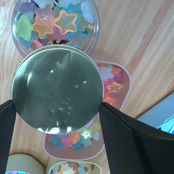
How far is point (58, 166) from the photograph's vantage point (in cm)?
31.1

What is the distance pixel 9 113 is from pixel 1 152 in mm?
29

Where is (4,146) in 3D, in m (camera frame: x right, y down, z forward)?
(-0.058, 0.043, 0.102)

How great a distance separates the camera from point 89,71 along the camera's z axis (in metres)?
0.127

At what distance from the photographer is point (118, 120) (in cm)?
10.0

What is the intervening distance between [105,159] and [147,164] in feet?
1.054

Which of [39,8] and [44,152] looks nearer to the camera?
[39,8]

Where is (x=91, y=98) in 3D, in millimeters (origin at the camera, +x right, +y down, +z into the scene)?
(3, 10, 137)

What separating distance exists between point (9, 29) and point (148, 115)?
258mm

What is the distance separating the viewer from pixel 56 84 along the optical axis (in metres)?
0.126

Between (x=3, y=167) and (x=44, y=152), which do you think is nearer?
(x=3, y=167)

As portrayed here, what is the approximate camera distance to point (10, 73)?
0.705 ft

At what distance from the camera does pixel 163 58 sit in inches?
9.94

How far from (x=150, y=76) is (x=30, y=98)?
0.203 meters

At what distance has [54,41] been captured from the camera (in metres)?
0.145

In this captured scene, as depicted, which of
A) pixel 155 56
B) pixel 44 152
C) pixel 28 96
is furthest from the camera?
pixel 44 152

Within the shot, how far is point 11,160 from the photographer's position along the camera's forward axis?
285 millimetres
